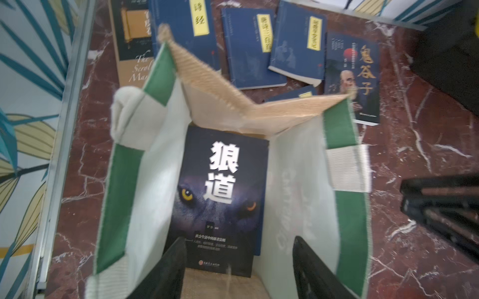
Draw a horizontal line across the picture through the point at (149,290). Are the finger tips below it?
No.
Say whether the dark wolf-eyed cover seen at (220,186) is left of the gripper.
yes
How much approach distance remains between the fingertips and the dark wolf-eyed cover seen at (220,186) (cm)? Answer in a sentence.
Counting only the direction the gripper points, the dark wolf-eyed cover seen at (220,186) is ahead of the jaw tips by 16.7 cm.
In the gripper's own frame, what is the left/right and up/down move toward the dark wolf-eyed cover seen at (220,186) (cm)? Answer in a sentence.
The sideways and vertical offset from the gripper's axis to the dark wolf-eyed cover seen at (220,186) is 3.2 cm to the left and 9.5 cm down.
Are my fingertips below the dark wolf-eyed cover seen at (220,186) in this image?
Yes.
